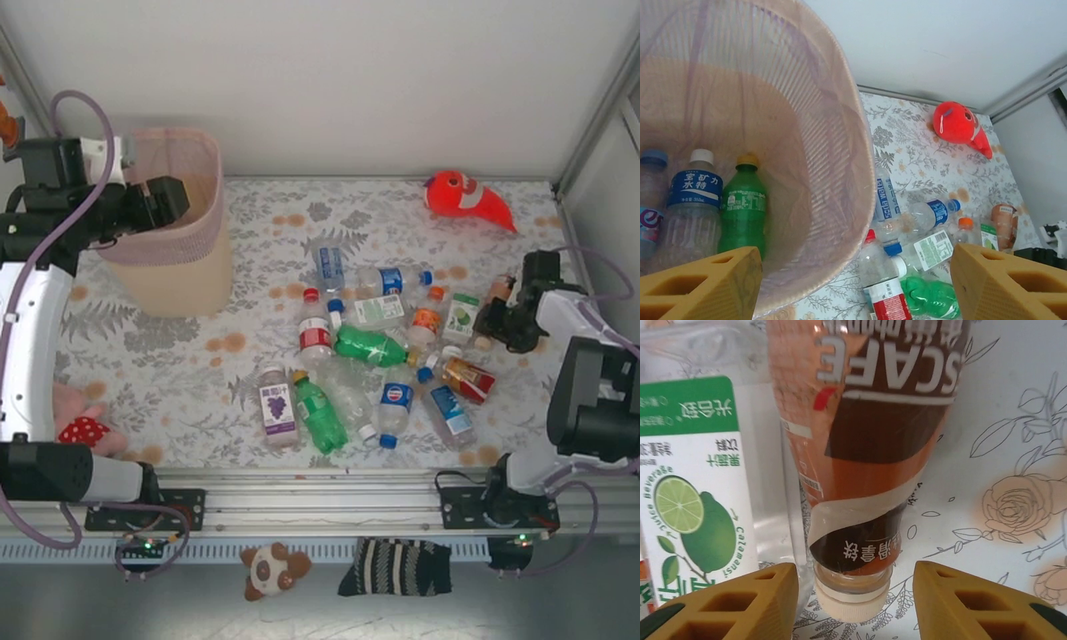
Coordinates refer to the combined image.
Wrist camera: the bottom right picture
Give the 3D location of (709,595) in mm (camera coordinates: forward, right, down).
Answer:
(67, -37, 30)

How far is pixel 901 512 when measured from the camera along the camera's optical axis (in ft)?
0.30

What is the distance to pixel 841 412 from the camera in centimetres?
6.3

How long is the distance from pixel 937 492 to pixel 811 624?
0.341 feet

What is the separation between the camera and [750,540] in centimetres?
9.6

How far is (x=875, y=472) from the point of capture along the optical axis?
72 millimetres

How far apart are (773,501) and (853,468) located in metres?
0.08

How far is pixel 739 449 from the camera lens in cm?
8.8

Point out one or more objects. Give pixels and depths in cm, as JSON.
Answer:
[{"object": "brown coffee-labelled bottle", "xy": [867, 453], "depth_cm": 6.9}, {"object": "lime-labelled bottle", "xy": [690, 488], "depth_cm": 9.6}]

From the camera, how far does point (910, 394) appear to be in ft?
0.20

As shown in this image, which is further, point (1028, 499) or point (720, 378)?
point (1028, 499)

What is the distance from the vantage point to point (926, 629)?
80 mm

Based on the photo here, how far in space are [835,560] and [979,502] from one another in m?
0.07

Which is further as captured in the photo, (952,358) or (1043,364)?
(1043,364)

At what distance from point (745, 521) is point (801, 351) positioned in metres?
0.06

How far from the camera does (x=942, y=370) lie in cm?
6.1

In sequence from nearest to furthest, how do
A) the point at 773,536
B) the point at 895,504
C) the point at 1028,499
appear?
the point at 895,504
the point at 1028,499
the point at 773,536

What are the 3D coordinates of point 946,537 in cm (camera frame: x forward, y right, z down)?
(11.9, 4.2, 2.6)
